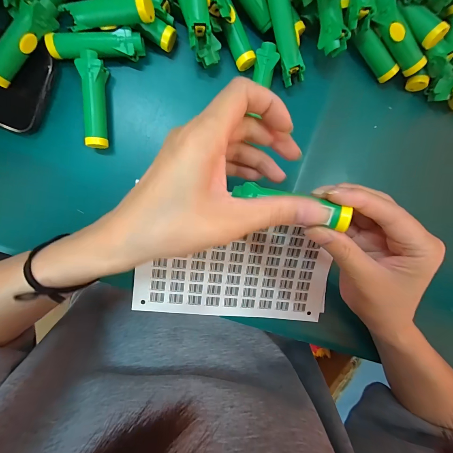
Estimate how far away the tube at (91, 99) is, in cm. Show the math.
Edges: (88, 49), (101, 149)
Physical size ~ 9.6 cm
Size in pixels = sqrt((101 - 88)**2 + (149 - 49)**2) = 101 px
Focal length ~ 240 px
Distance = focal length * physical size / size in pixels = 240 * 9.6 / 101 = 22.8 cm
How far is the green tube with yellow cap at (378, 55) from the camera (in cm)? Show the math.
Edges: (359, 30), (391, 78)
Physical size ~ 5.7 cm
Size in pixels = sqrt((391 - 359)**2 + (78 - 30)**2) = 58 px
Distance = focal length * physical size / size in pixels = 240 * 5.7 / 58 = 23.6 cm
